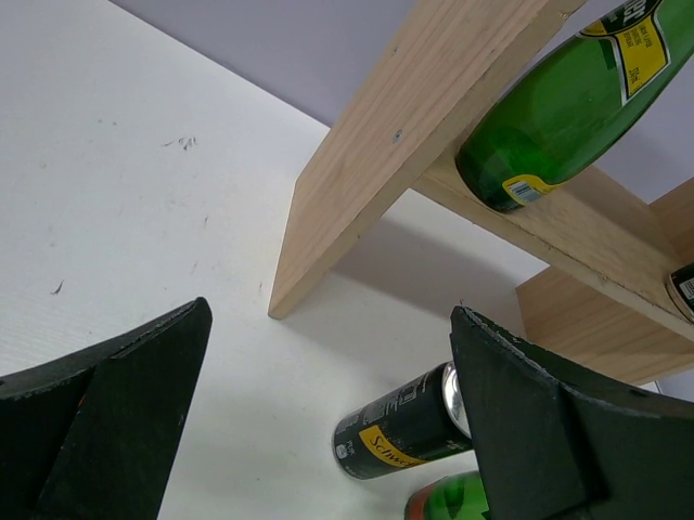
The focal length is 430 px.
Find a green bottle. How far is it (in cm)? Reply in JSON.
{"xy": [567, 111], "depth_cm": 23.0}
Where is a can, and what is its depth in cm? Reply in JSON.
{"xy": [413, 427], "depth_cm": 28.3}
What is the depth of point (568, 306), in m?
0.563
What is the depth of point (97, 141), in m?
0.397
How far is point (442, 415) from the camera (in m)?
0.264
